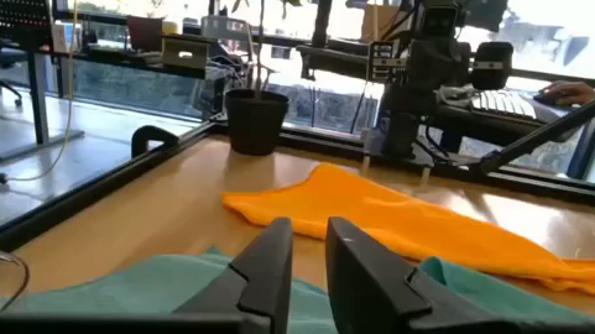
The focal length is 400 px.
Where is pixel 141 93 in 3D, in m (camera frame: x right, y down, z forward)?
(-1.496, -0.704, 3.739)

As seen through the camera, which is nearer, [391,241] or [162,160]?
[391,241]

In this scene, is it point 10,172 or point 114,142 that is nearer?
point 10,172

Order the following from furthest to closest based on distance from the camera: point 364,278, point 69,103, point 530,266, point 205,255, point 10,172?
point 69,103
point 10,172
point 530,266
point 205,255
point 364,278

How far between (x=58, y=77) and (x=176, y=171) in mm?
3925

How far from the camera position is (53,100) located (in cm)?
380.7

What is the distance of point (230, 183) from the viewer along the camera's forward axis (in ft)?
1.927

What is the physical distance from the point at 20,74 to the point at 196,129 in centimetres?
395.0

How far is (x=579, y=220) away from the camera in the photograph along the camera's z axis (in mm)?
659

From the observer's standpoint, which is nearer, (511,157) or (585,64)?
(511,157)

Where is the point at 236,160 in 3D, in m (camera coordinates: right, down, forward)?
(-0.106, -0.012, 0.686)

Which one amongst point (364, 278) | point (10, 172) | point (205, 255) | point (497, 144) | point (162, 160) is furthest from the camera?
point (10, 172)

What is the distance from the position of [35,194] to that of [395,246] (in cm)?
234.7

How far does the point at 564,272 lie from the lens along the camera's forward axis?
0.460m

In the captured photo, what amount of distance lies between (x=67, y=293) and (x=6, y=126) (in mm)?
3521

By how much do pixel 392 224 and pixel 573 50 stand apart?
3.330 metres

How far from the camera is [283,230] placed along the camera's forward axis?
9.4 cm

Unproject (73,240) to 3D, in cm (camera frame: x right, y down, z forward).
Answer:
(-23.3, 7.6, 40.1)

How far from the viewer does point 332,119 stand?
10.068ft

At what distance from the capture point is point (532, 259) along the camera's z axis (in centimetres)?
47.6

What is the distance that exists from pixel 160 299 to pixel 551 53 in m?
3.556

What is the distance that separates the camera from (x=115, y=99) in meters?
3.837

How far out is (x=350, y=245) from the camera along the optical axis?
0.085 metres
